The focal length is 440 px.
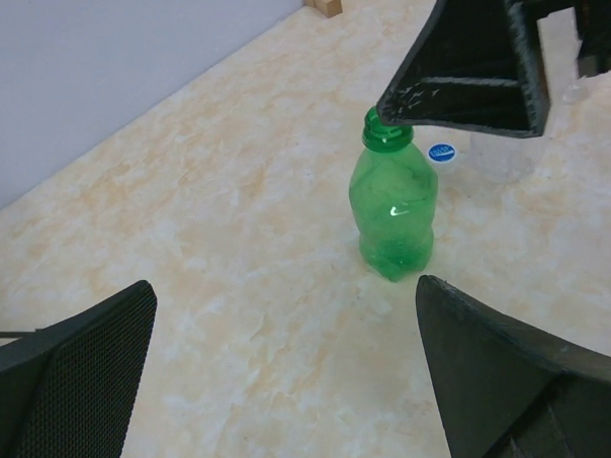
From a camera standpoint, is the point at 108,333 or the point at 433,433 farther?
the point at 433,433

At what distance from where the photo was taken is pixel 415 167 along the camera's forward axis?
0.946ft

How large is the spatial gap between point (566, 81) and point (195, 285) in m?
0.341

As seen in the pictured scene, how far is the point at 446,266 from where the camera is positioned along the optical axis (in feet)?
1.233

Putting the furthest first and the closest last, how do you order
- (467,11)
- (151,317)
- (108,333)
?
(467,11) → (151,317) → (108,333)

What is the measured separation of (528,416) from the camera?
3.32 inches

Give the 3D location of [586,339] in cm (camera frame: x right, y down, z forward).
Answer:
(20.0, 7.9, 31.8)

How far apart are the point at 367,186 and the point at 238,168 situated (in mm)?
246

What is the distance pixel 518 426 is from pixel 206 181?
45.6 centimetres

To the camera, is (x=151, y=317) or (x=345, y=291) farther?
(x=345, y=291)

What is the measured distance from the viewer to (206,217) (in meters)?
0.470

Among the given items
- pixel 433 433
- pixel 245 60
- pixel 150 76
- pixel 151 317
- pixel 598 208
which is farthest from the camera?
pixel 245 60

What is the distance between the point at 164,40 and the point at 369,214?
17.77 inches

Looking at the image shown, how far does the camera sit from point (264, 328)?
375 millimetres

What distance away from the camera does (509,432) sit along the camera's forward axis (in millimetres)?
91

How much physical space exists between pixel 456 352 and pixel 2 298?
0.509m

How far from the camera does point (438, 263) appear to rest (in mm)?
379

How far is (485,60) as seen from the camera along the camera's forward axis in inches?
6.83

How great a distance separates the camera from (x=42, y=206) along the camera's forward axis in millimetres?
543

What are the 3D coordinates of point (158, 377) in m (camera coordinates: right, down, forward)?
(-0.126, 0.127, 0.367)

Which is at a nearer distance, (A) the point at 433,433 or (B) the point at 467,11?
(B) the point at 467,11

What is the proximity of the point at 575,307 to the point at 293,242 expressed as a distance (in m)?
0.236

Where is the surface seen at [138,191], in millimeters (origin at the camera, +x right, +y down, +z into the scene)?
(-203, -45, 520)
